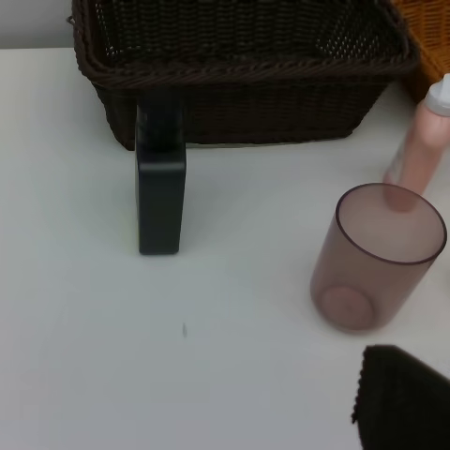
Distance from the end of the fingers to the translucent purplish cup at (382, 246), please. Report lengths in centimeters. The translucent purplish cup at (382, 246) is 32.6 cm away.
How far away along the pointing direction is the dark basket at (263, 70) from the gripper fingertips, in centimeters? That'd be 37.6 cm.
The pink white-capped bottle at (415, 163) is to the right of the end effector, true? Yes.
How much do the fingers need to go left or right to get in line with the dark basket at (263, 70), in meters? Looks like 0.087 m to the right.
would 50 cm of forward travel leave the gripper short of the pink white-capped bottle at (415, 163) No.
